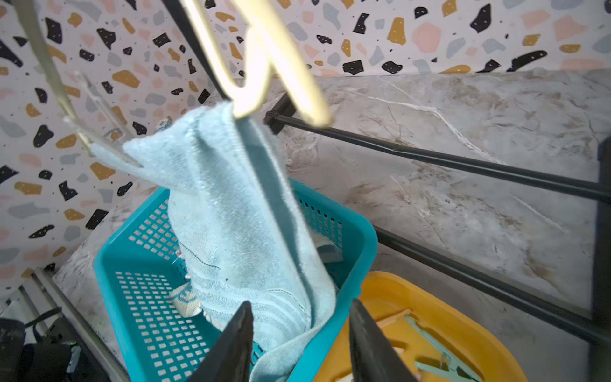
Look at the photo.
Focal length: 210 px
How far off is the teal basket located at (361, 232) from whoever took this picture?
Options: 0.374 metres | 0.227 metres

0.227 metres

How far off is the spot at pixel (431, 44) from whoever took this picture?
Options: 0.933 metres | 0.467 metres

0.467 metres

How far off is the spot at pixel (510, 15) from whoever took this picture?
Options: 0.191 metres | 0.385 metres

0.385 metres

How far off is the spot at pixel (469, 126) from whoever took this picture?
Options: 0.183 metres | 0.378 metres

0.378 metres

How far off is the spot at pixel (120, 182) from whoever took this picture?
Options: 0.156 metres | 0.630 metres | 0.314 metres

0.630 metres

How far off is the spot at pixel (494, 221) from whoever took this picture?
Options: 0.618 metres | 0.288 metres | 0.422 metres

0.288 metres

